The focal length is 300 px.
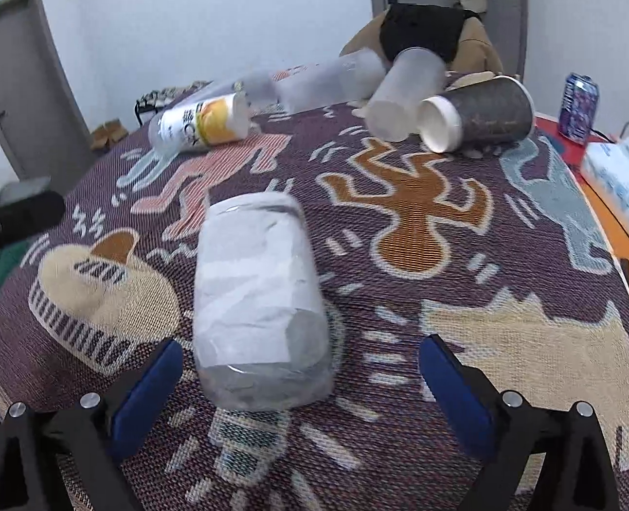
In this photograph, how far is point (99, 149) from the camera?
6.865 ft

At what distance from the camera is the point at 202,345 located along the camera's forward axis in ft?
0.370

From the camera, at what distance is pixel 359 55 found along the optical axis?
37.4 centimetres

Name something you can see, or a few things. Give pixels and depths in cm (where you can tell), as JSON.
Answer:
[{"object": "patterned rug", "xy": [518, 356], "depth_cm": 14.4}, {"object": "orange-fruit label", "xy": [202, 123], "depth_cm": 32.5}, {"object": "blue can", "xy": [580, 106]}]

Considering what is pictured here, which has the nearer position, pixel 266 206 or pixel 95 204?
pixel 266 206

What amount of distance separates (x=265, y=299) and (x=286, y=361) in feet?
0.091

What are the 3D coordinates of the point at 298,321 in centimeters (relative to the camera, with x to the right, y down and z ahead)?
(-0.6, 2.6, 11.8)

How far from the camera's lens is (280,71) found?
50.1 cm

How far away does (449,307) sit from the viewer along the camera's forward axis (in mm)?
175

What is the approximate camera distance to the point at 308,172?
0.294 meters

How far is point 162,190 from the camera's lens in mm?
311

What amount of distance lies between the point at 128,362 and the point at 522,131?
0.449 meters

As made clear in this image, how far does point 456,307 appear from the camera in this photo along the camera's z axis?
175 mm

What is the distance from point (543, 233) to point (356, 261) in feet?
0.571

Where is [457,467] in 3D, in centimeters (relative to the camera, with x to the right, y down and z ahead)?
(7.5, 10.9, 11.2)

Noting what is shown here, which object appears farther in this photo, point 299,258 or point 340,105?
point 340,105

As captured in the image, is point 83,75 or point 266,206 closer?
point 266,206

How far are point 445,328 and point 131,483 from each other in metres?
0.214
